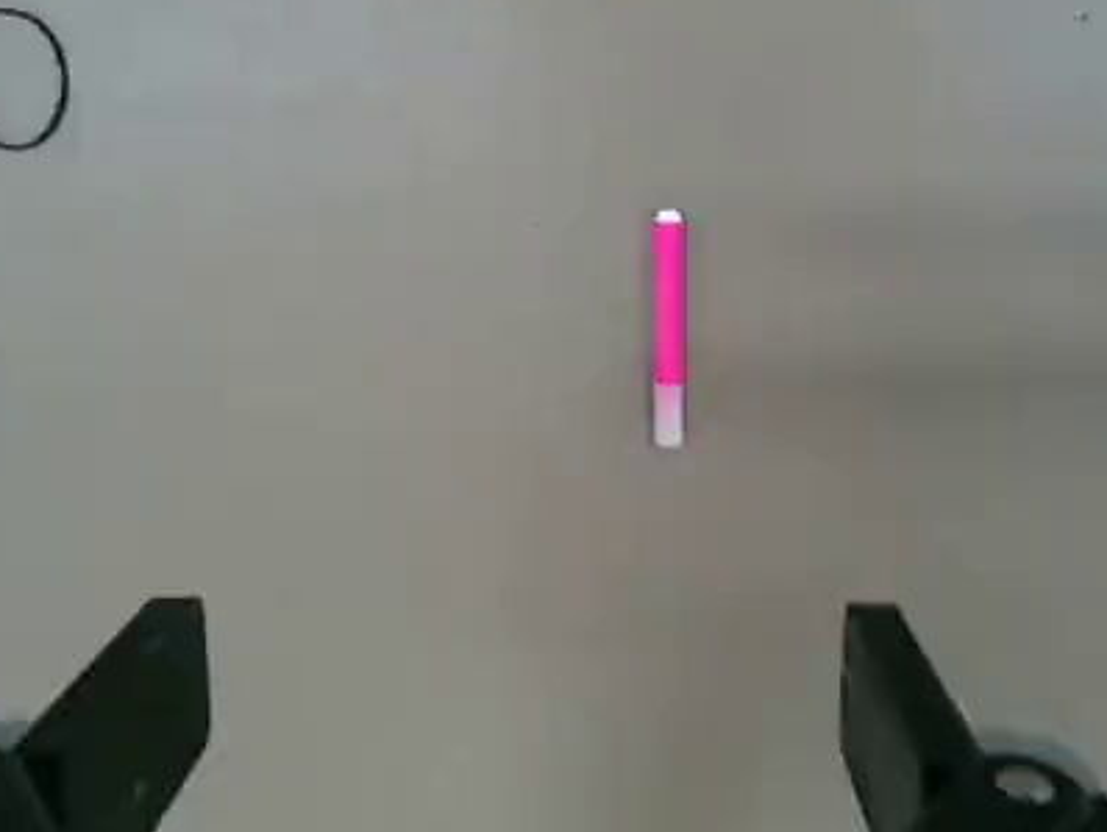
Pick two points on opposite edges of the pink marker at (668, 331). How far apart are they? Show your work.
True size: about 13.4 cm
Edges: (668, 210), (668, 446)
Size in the image = 446 - 210 = 236 px
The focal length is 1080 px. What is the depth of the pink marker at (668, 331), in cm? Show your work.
Depth = focal length * true size / size in the image = 1080 * 13.4 / 236 = 61.3 cm
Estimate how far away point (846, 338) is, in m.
0.610
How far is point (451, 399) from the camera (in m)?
0.616
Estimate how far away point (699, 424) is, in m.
0.617
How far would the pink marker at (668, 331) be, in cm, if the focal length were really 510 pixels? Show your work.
Depth = focal length * true size / size in the image = 510 * 13.4 / 236 = 29.0 cm
